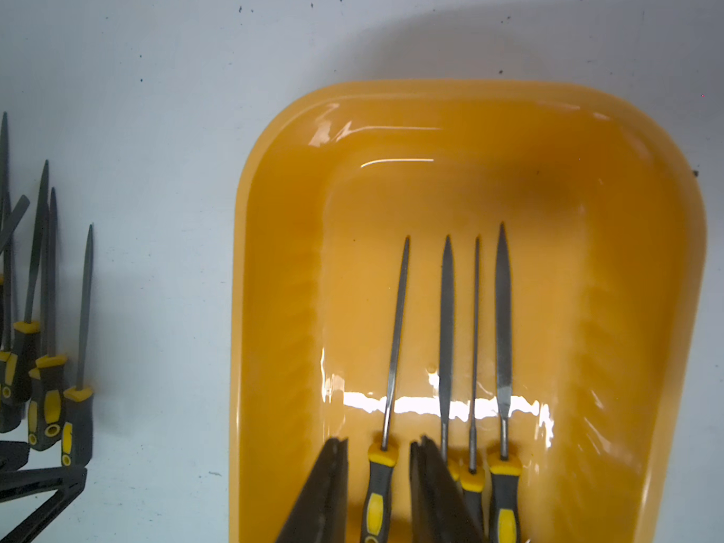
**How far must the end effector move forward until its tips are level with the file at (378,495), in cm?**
Approximately 6.2 centimeters.

